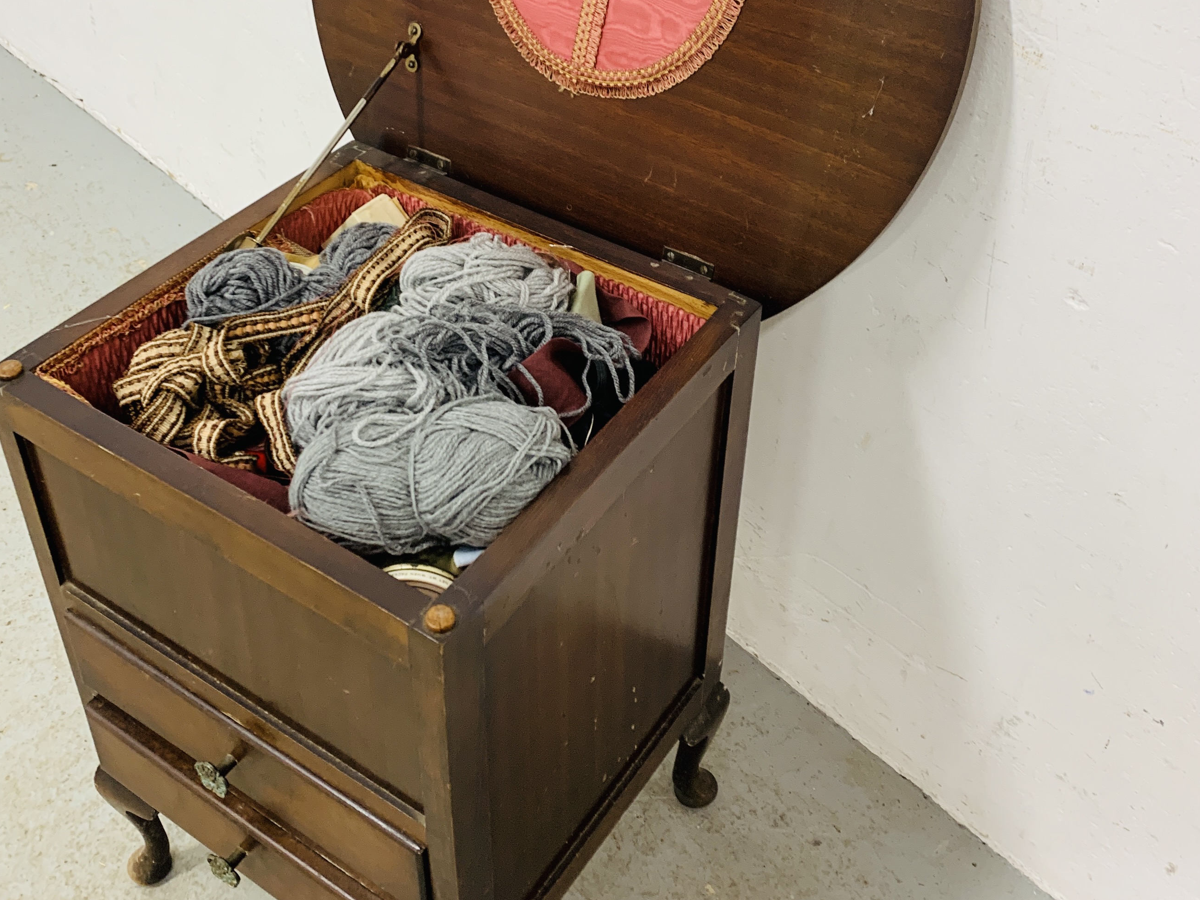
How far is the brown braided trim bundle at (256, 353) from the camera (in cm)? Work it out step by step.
Opposite edges: (416, 213), (247, 464)
Real size ≈ 27.0 cm
Size in pixels = √((416 - 247)² + (464 - 213)²) = 303 px
Focal length ≈ 1280 px
Distance from the camera = focal length × real size / size in pixels = 1280 × 27.0 / 303 = 114.1 cm
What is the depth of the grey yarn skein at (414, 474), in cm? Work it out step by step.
Opposite edges: (289, 487), (570, 462)
Real size ≈ 22.0 cm
Size in pixels = √((570 - 289)² + (487 - 462)²) = 282 px
Distance from the camera = focal length × real size / size in pixels = 1280 × 22.0 / 282 = 99.9 cm
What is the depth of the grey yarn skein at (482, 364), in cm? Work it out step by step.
Opposite edges: (283, 399), (632, 346)
Real size ≈ 30.4 cm
Size in pixels = √((632 - 283)² + (399 - 346)²) = 353 px
Distance from the camera = focal length × real size / size in pixels = 1280 × 30.4 / 353 = 110.2 cm
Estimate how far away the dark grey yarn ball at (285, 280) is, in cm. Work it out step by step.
Opposite edges: (189, 281), (390, 239)
Real size ≈ 19.6 cm
Size in pixels = √((390 - 189)² + (281 - 239)²) = 205 px
Distance from the camera = focal length × real size / size in pixels = 1280 × 19.6 / 205 = 122.4 cm
